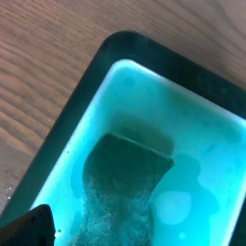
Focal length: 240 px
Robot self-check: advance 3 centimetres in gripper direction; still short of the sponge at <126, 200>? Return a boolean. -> True
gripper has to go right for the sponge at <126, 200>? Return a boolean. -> False
